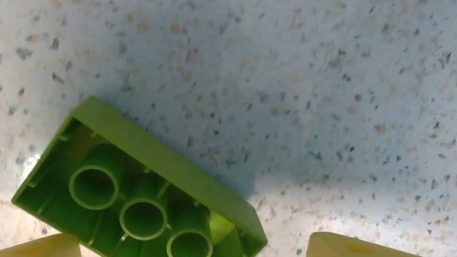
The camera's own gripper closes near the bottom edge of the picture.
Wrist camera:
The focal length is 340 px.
the lime green lego at <150, 191> alignment move from the tool axis (centimetres; positive means right and up) = (-1.2, +1.4)
